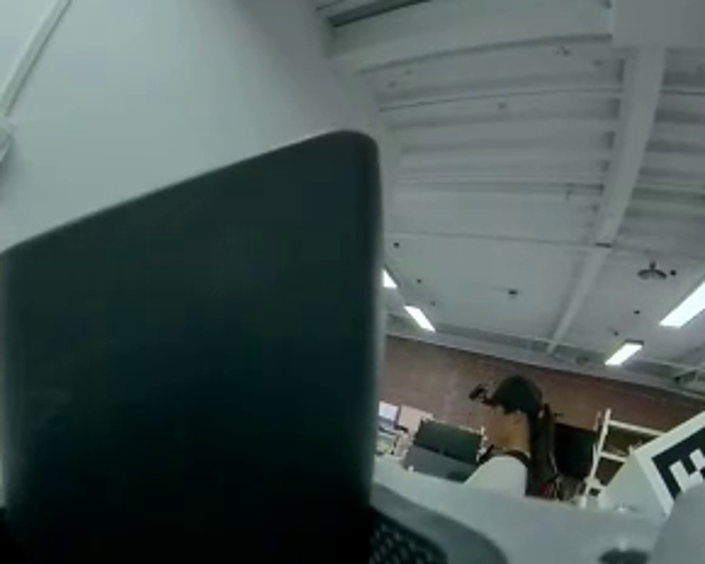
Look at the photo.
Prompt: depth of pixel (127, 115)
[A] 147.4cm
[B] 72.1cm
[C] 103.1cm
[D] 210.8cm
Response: [B]

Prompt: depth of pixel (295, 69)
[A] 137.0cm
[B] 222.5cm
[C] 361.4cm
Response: [A]

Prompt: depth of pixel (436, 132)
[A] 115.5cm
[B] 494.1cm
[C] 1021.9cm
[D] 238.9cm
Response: [D]

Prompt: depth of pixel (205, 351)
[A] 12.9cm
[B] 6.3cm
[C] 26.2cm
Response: [B]

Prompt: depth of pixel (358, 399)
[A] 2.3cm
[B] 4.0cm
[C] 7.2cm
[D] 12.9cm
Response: [C]

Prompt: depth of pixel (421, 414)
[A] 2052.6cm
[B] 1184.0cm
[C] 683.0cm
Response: [C]

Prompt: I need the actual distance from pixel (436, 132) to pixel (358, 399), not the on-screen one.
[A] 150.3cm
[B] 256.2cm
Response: [B]

